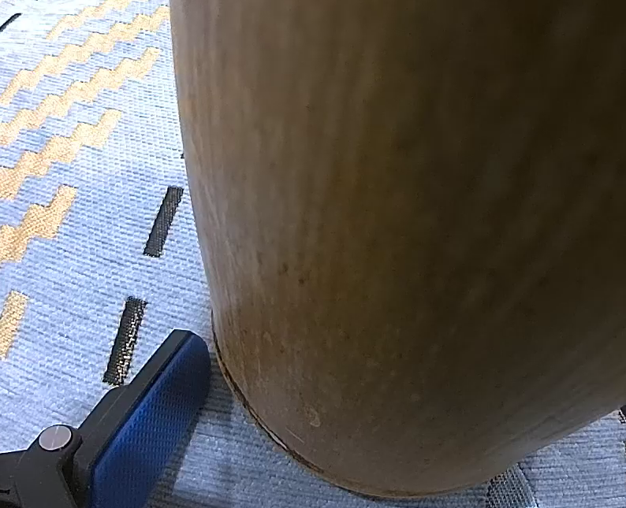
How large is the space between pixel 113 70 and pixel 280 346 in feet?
0.516

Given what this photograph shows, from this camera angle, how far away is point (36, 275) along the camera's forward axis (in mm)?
127

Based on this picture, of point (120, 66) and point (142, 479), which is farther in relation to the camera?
point (120, 66)

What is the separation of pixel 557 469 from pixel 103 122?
184 millimetres

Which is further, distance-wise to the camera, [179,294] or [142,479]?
[179,294]

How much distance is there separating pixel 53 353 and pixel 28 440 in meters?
0.025

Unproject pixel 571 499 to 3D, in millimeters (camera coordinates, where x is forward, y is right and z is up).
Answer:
(104, 65, -69)

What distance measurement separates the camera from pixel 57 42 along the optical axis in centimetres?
18.1

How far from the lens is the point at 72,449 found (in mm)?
76

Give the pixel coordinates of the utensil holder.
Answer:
(491, 160)

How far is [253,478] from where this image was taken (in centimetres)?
10.6

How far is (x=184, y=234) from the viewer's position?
0.141 m

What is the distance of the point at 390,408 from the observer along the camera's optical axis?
6.4 cm

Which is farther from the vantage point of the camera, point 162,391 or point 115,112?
point 115,112

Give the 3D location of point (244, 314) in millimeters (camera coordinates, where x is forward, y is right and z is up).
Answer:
(75, -11, -10)

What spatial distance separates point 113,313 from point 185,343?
1.11 inches

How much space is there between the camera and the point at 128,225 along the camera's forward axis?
140 mm

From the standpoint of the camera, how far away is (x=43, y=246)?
0.132m
